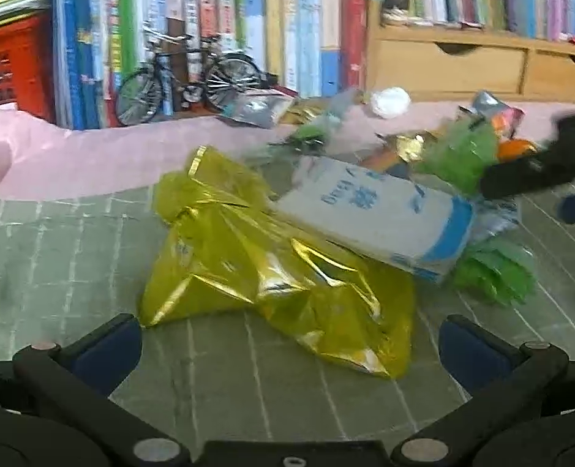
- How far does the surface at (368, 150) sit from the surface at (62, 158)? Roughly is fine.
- 29 cm
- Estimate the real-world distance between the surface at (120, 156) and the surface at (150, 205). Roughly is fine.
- 11 cm
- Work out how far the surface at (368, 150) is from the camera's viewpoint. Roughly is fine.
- 41 cm
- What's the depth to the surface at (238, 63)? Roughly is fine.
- 49 cm
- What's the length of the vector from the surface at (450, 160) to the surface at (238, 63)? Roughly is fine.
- 31 cm
